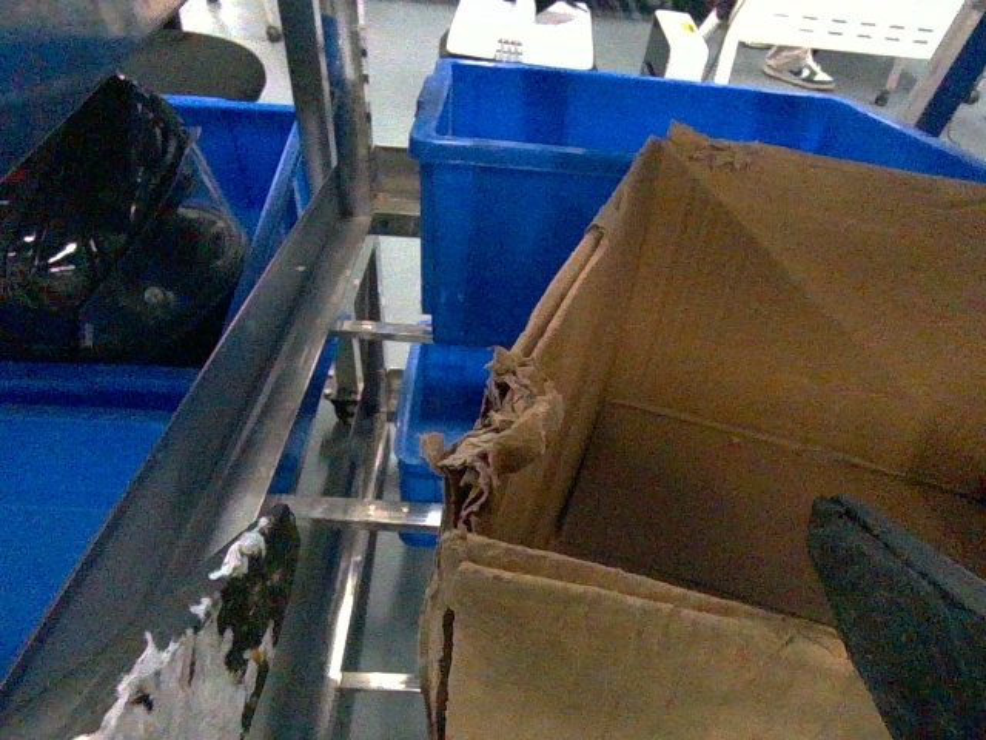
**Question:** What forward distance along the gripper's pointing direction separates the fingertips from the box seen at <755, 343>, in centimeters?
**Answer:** ~29 centimeters

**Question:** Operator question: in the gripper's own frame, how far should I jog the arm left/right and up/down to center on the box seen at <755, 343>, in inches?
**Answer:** 6 inches right and 5 inches down

